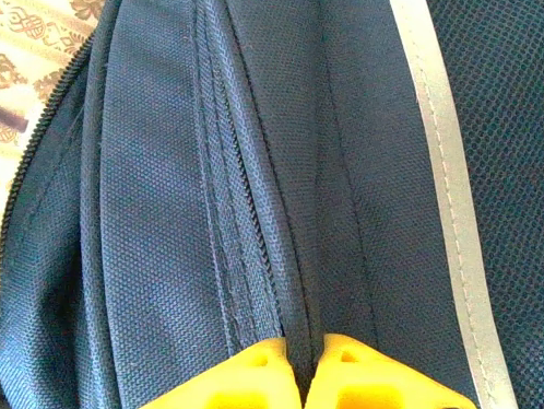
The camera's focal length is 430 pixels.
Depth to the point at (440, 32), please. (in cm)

12.9

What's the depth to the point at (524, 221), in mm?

127

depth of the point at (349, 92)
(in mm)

131

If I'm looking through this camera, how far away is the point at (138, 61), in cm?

12.6

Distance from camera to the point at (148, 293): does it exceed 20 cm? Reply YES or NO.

NO.

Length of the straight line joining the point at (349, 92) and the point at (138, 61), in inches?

2.5

